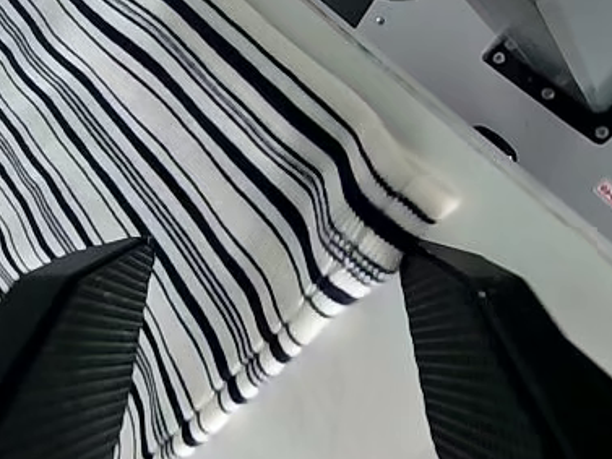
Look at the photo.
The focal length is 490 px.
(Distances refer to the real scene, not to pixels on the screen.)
| distance between point (398, 214) and point (60, 151) | 13.8 centimeters |
| range to point (60, 151) | 18.0 centimeters |
| point (133, 458) camera distance | 15.8 centimeters |
